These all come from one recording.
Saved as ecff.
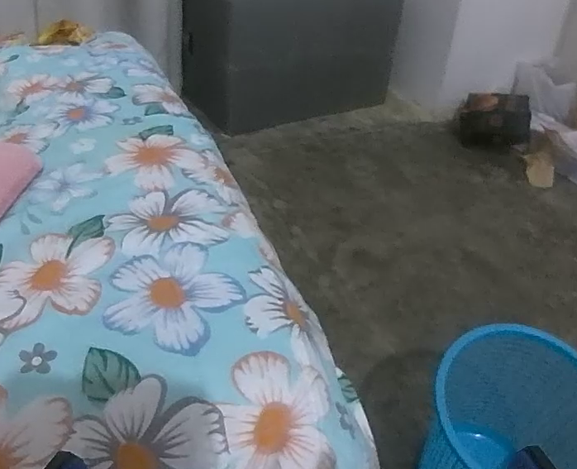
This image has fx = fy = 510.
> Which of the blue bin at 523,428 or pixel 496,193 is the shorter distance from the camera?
The blue bin at 523,428
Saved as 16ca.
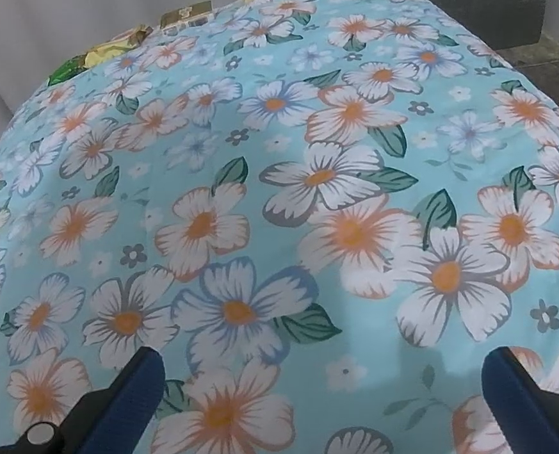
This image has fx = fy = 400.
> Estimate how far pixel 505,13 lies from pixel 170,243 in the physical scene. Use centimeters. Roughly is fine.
Around 130 cm
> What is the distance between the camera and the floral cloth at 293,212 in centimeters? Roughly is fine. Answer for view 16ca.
Around 22 cm
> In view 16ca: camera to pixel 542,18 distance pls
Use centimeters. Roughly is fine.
Around 102 cm
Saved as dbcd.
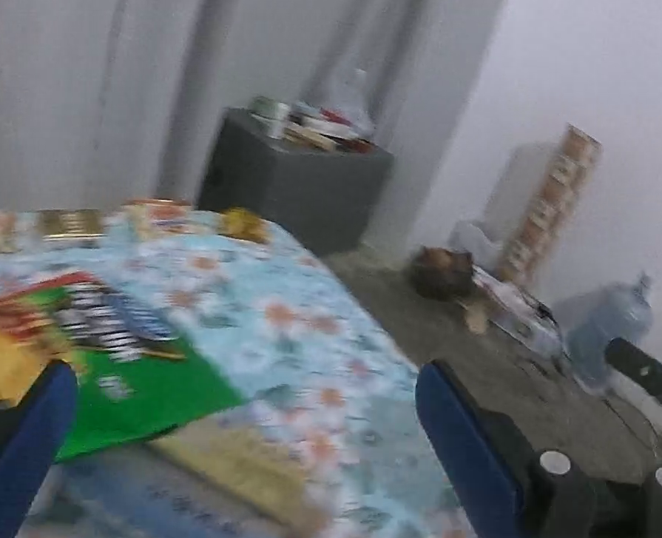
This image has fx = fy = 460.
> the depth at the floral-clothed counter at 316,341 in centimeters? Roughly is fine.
Around 43 cm
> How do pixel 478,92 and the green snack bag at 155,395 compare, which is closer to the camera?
The green snack bag at 155,395
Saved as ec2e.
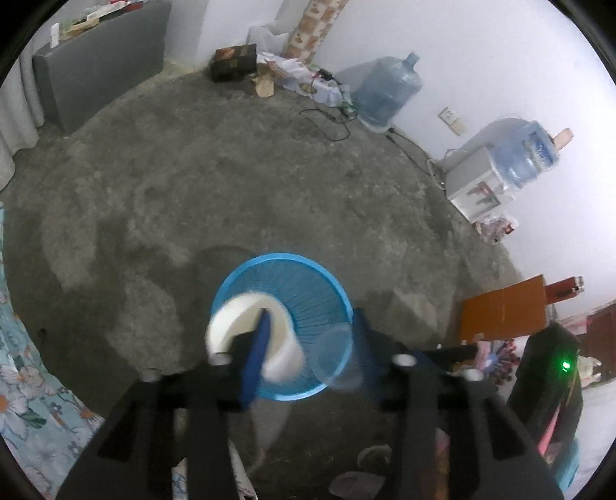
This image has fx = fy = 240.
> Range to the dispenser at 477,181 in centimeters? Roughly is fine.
Around 90 cm
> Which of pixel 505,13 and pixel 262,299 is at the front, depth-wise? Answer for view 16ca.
Pixel 262,299
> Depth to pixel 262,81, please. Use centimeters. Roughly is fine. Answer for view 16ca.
Around 31 cm
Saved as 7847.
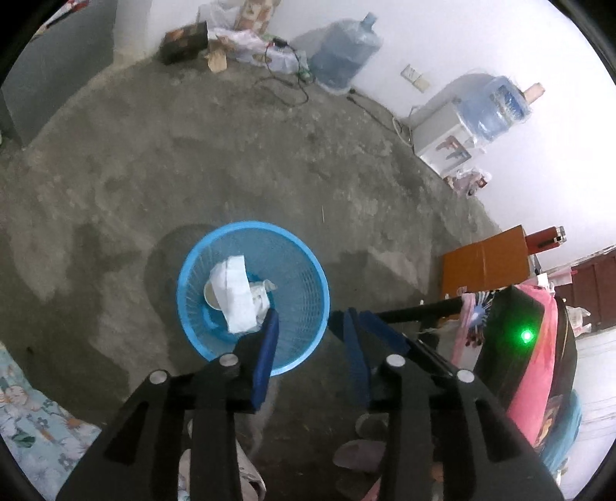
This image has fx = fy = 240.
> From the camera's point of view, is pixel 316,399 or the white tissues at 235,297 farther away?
Pixel 316,399
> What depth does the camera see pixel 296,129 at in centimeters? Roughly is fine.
Around 74 cm
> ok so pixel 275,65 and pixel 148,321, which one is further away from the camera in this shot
Pixel 275,65
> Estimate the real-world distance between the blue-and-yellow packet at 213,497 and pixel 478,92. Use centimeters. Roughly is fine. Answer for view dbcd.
Around 150 cm
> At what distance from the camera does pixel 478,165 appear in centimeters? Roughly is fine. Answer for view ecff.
Around 130 cm
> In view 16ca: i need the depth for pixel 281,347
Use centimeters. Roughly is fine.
Around 17 cm
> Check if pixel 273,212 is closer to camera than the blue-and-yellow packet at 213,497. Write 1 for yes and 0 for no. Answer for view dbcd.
0
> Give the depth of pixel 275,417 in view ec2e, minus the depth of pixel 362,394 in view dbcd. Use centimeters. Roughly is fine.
8 cm
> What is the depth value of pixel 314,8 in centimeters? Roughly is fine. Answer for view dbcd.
Around 123 cm
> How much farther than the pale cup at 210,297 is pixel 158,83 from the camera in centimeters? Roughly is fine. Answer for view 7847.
Around 12 cm
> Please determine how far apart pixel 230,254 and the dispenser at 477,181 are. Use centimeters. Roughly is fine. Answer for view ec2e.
Around 115 cm
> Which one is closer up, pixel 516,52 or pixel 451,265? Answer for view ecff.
Pixel 451,265
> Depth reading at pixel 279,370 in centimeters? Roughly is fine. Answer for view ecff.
Around 20 cm
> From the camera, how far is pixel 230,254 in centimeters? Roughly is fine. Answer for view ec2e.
Around 56 cm
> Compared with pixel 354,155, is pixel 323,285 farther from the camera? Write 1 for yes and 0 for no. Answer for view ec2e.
0
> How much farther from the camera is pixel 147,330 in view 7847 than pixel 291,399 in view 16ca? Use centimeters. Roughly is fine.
26 cm
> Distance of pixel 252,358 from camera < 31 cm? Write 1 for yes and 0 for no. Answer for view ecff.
1
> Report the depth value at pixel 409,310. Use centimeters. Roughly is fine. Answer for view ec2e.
Around 73 cm
